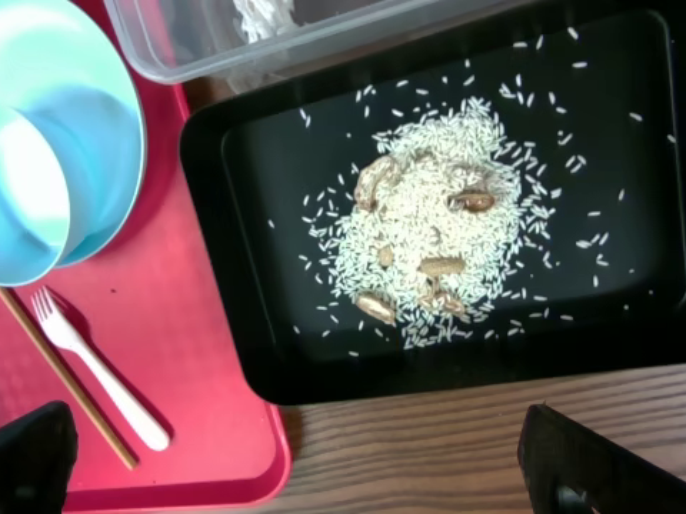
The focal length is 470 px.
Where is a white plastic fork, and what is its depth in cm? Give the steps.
Position in the image: (65, 337)
Edge pixels: (33, 298), (162, 450)
Size in the image = √((162 − 33)² + (450 − 298)²) = 199 px
True size ≈ 15.6 cm
Distance from the camera = focal length × true size ÷ size in the image = 470 × 15.6 ÷ 199 = 36.8 cm
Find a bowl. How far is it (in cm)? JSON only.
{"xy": [5, 214], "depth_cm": 33.9}
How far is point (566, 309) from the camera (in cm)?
27.4
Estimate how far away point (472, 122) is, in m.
0.259
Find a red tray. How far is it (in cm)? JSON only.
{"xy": [145, 294], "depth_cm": 33.8}
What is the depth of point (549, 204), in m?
0.261
